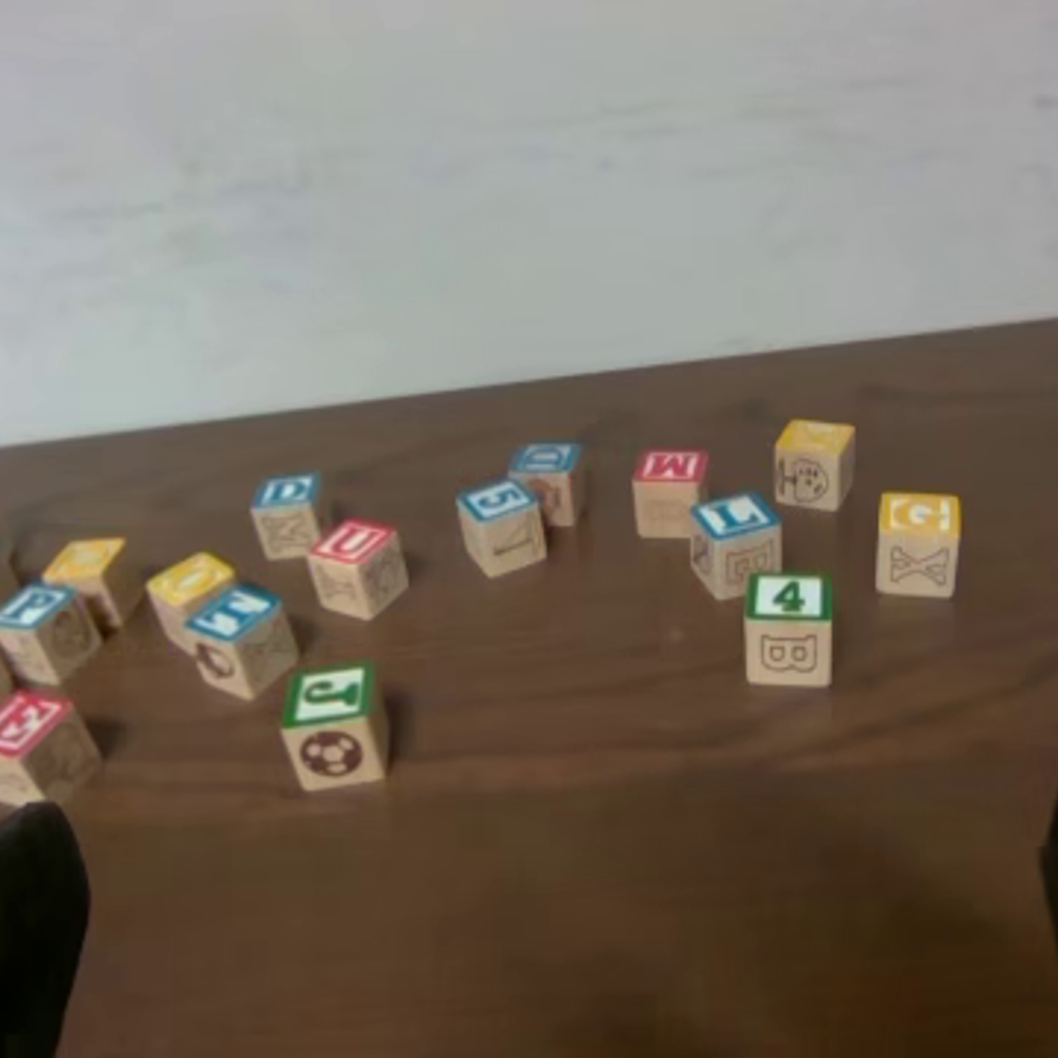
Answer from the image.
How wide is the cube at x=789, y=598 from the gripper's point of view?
3.0 centimetres
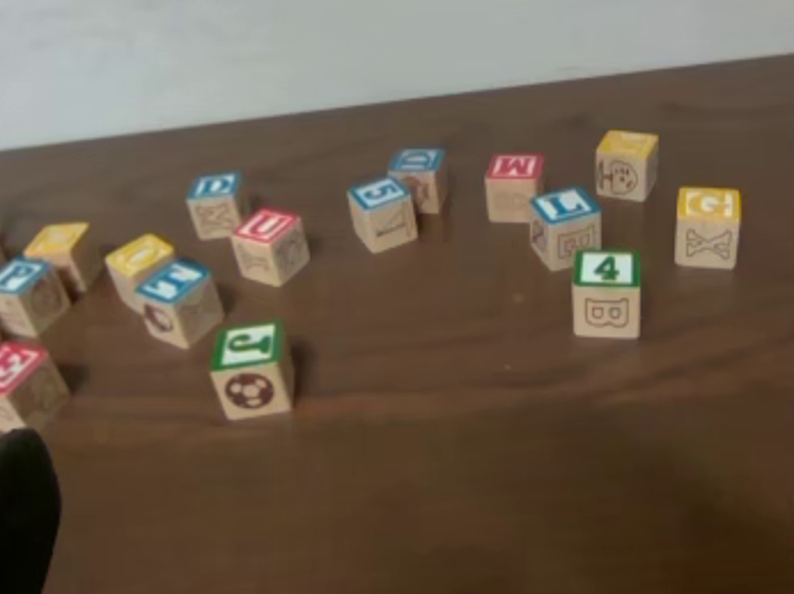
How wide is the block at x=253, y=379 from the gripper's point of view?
3.5 centimetres
